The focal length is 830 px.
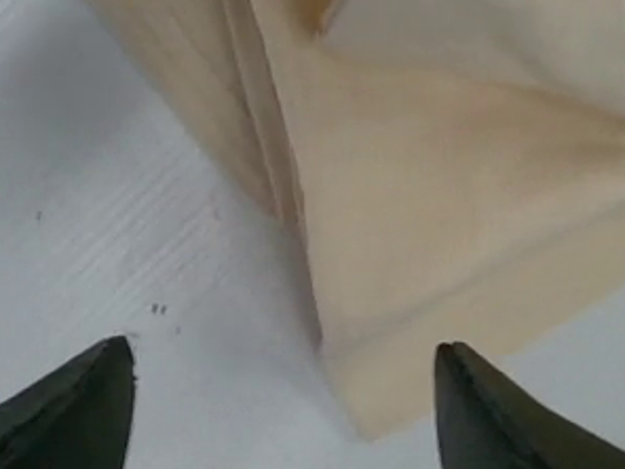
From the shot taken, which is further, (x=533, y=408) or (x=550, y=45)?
(x=550, y=45)

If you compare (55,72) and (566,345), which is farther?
(566,345)

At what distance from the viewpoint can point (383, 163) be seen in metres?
0.283

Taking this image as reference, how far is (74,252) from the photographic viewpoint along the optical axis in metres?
0.274

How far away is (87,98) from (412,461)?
19.2cm

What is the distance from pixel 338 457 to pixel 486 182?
0.122 metres

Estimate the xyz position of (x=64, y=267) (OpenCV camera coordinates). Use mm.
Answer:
(-82, 11, 274)

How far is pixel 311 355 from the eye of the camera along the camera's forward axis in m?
0.309

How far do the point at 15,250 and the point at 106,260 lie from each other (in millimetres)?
29

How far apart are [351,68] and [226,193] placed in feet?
0.191

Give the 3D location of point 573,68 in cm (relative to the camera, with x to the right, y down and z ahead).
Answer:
(6.6, -4.2, 21.2)

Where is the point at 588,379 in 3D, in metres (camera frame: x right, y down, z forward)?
(0.117, 0.061, 0.348)

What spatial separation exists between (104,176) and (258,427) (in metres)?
0.112

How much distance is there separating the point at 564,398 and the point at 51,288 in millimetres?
213

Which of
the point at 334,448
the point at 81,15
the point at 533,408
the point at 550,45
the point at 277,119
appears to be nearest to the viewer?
the point at 533,408

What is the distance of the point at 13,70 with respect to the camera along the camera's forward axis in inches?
9.92

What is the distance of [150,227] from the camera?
0.912 feet

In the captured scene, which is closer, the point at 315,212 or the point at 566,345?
the point at 315,212

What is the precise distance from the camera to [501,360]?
0.333m

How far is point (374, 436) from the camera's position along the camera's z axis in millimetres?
329

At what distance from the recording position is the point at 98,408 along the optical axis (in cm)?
12.3

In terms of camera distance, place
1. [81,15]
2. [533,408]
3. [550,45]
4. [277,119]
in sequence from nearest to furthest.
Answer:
[533,408] < [550,45] < [81,15] < [277,119]

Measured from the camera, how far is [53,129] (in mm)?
260
